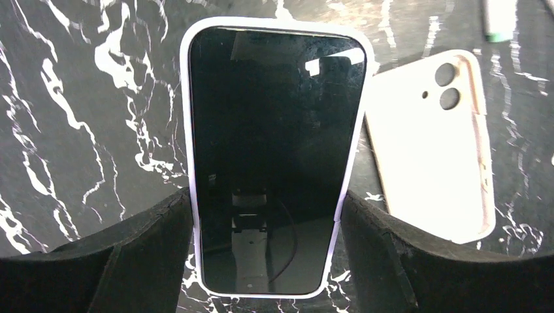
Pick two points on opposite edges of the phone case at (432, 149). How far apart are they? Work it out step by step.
Physical size ≈ 8.1 cm
Edges: (376, 159), (488, 141)
Size in the image = sqrt((488 - 376)^2 + (159 - 141)^2) = 113 px
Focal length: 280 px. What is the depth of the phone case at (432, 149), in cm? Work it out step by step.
Depth = focal length * physical size / size in the image = 280 * 8.1 / 113 = 20.1 cm
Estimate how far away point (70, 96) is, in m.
0.213
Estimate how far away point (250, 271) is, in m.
0.154
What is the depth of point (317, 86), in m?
0.111
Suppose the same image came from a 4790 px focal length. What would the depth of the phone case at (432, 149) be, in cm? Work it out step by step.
Depth = focal length * physical size / size in the image = 4790 * 8.1 / 113 = 343.4 cm
